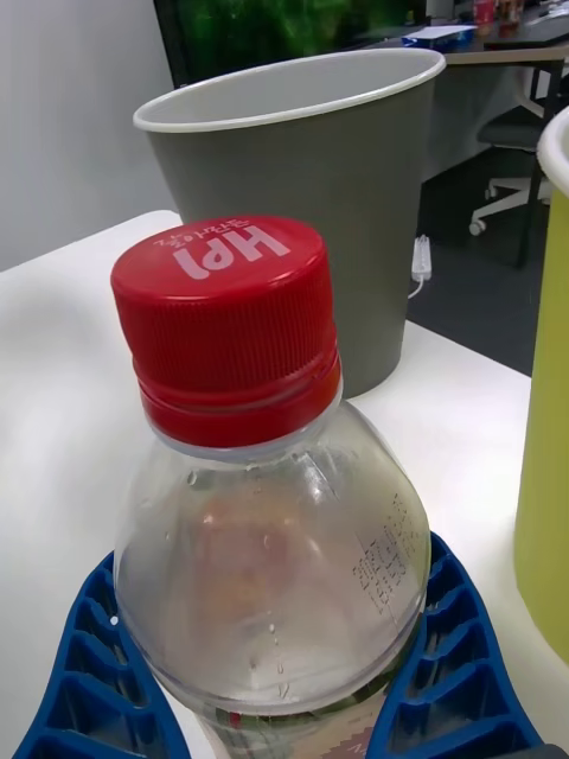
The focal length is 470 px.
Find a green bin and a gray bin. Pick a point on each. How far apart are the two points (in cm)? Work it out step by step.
Green bin: at (548, 451), depth ≈ 18.3 cm
Gray bin: at (308, 201), depth ≈ 27.4 cm
Difference across the image ≈ 16.1 cm
Depth difference = 27.4 − 18.3 = 9.1 cm
Straight-line distance = √(difference across the image² + depth difference²) = √(16.1² + 9.1²) = 18.5 cm
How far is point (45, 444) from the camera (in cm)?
42.2
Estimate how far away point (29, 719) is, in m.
0.251
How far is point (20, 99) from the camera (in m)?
1.336
